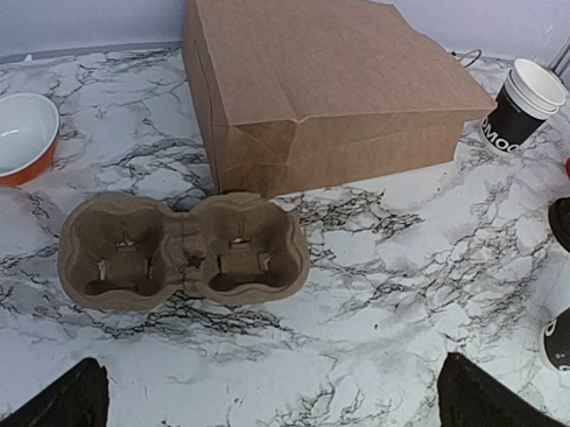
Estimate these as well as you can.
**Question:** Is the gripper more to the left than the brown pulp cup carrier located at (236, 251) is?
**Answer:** Nope.

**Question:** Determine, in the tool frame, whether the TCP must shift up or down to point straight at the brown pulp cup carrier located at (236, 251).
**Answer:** In the gripper's frame, the vertical direction toward the brown pulp cup carrier located at (236, 251) is down.

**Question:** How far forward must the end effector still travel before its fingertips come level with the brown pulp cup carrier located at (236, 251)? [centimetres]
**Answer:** Moving straight along its axis, the tool tip reaches the level of the brown pulp cup carrier located at (236, 251) after 24.4 cm.

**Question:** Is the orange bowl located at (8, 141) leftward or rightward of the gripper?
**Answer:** With the gripper as reference, the orange bowl located at (8, 141) sits to the left.

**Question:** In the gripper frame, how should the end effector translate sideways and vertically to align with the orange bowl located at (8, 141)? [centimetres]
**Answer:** In the tool frame, pointing the fingers straight at the orange bowl located at (8, 141) calls for a shift of 29.5 cm left and 3.3 cm down.

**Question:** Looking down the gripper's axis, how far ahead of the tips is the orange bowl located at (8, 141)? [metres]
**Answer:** Measured along the approach axis, the fingertips are short of the orange bowl located at (8, 141) by 0.297 m.

